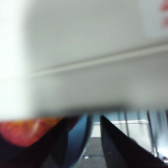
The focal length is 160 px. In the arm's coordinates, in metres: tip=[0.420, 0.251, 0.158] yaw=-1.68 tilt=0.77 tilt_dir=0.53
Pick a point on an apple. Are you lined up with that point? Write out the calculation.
Apple: at (28, 131)
Going straight down, the gripper lands at: (125, 121)
Offset right in the image ~ -0.045 m
Offset up in the image ~ -0.008 m
Image right, in the arm's axes = (cos(yaw), sin(yaw)) = (cos(-1.68), sin(-1.68)) = (-0.109, -0.994)
Image up, in the arm's axes = (-sin(yaw), cos(yaw)) = (0.994, -0.109)
Move = offset right * image right + offset up * image up = -0.045 * (-0.109, -0.994) + (-0.008) * (0.994, -0.109) = (-0.003, 0.046) m
Goal = tip + move = (0.420, 0.251) + (-0.003, 0.046) = (0.417, 0.297) m
Distance to move = sqrt((-0.003)**2 + 0.046**2) = 0.046 m
Lined up (within 0.02 m)? 0.046 >= 0.02, so no
